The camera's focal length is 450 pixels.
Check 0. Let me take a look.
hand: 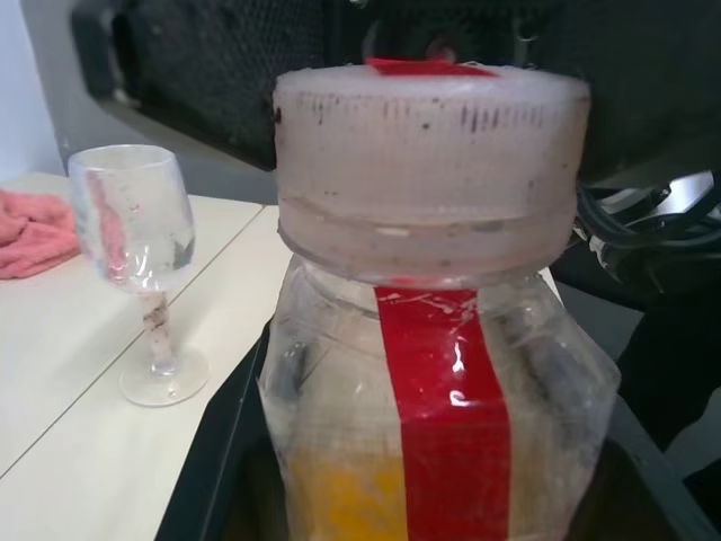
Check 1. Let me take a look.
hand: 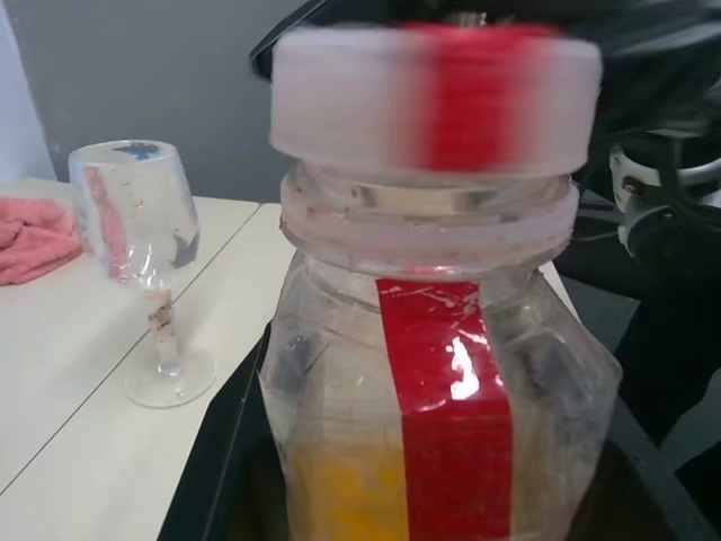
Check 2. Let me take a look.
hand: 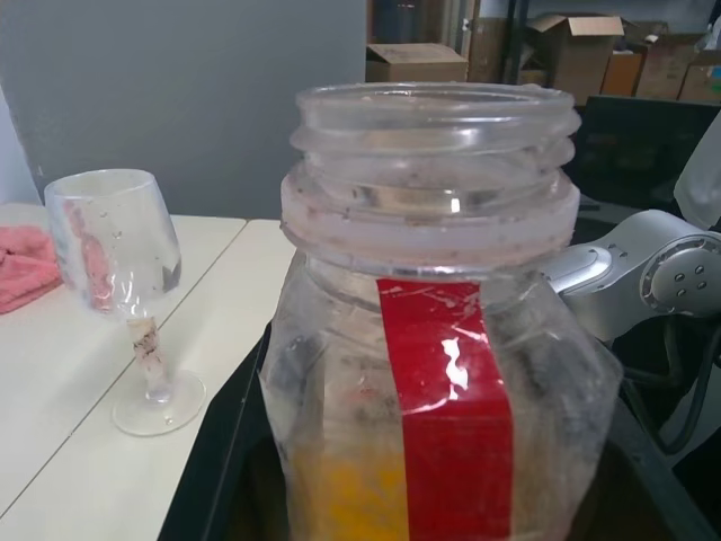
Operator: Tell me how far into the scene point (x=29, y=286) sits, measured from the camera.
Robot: 44.9 cm or so.
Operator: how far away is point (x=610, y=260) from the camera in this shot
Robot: It's roughly 27.3 cm from the lens.
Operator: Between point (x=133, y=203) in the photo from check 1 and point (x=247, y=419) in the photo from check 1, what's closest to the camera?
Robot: It looks like point (x=247, y=419) in the photo from check 1 is nearer.
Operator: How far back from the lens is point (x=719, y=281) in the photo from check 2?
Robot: Its depth is about 25.0 cm.
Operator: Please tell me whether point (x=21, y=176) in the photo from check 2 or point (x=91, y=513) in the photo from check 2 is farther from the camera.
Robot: Point (x=21, y=176) in the photo from check 2, I'd say.
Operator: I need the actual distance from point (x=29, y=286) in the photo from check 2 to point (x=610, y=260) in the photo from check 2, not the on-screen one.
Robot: Close to 52.4 cm.
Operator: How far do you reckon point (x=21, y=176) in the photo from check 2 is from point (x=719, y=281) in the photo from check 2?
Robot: Around 91.1 cm.
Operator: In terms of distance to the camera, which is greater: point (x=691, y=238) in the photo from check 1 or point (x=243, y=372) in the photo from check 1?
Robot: Point (x=691, y=238) in the photo from check 1, by depth.
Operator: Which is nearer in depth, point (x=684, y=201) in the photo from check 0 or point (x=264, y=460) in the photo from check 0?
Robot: Should be point (x=264, y=460) in the photo from check 0.
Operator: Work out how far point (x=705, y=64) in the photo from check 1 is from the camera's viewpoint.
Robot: Roughly 10.1 cm from the viewpoint.
